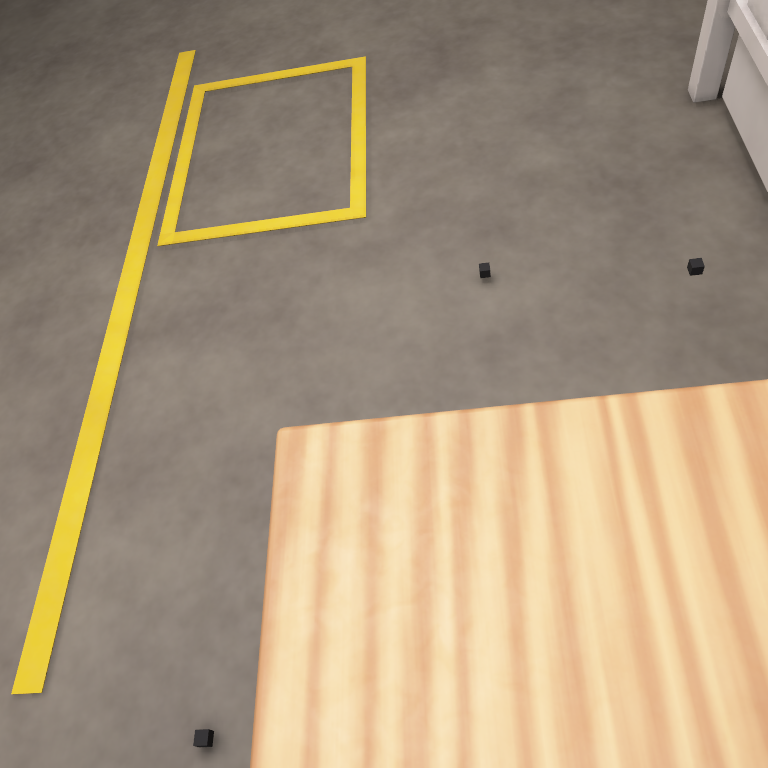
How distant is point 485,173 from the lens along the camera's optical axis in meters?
2.095

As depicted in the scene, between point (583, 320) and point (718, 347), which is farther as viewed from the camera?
point (583, 320)

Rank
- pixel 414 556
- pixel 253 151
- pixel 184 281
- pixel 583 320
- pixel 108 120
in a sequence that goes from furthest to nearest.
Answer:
pixel 108 120 → pixel 253 151 → pixel 184 281 → pixel 583 320 → pixel 414 556

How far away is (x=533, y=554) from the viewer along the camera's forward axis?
0.685 m

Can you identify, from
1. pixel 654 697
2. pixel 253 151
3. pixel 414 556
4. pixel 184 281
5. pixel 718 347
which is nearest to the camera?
pixel 654 697

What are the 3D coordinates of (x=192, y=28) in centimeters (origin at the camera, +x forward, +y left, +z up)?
(287.7, 80.5, 149.5)

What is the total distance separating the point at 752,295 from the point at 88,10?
306.2cm

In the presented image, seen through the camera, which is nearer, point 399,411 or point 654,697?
point 654,697

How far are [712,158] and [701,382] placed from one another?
778mm

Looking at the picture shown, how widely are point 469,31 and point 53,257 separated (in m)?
1.676

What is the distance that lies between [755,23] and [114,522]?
2034mm

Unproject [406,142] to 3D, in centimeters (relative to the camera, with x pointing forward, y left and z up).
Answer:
(223.9, -7.4, 79.0)

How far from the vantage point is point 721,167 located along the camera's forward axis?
1946mm

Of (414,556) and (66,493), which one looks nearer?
(414,556)

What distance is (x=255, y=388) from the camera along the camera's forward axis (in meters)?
1.796

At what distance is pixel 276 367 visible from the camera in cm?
182.2

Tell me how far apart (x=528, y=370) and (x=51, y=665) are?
127.0 centimetres

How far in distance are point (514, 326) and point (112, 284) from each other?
4.035ft

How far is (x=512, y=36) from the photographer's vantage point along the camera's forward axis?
2.462 metres

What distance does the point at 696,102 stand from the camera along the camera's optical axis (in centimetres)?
211.0

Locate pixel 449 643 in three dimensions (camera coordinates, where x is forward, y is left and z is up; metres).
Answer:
(0.652, -0.062, -0.247)

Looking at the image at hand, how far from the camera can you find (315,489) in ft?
2.509

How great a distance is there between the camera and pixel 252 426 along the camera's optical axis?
1733mm
